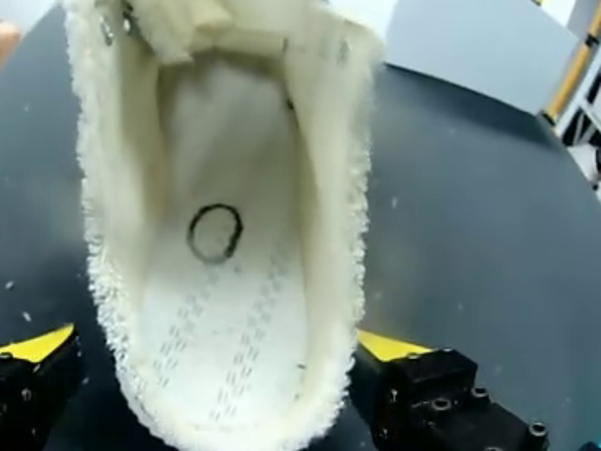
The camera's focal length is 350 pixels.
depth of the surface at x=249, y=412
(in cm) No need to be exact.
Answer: 10 centimetres or so.
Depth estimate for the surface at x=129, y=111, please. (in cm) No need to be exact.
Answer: 11 centimetres from the camera.
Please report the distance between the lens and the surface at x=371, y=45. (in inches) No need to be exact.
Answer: Its depth is about 4 inches.
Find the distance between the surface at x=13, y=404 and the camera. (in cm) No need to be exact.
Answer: Roughly 5 centimetres.
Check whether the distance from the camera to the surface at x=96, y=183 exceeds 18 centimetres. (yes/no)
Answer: No
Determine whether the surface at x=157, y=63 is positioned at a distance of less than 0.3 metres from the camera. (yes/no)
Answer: Yes
